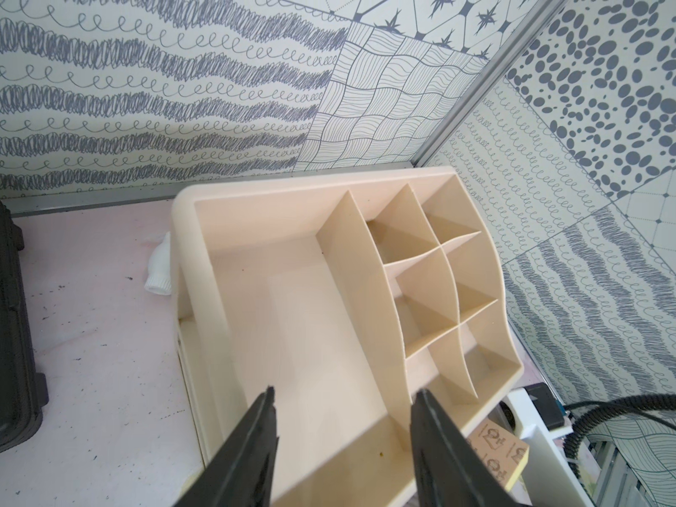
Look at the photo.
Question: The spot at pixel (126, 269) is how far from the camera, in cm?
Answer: 36.5 cm

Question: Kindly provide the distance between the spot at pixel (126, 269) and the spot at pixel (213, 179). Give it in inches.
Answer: 7.8 in

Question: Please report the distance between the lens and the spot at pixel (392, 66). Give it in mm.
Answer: 469 mm

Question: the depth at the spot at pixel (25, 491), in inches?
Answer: 10.1 in

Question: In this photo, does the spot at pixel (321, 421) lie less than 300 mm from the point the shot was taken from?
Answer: Yes

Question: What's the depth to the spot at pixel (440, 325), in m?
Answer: 0.207 m

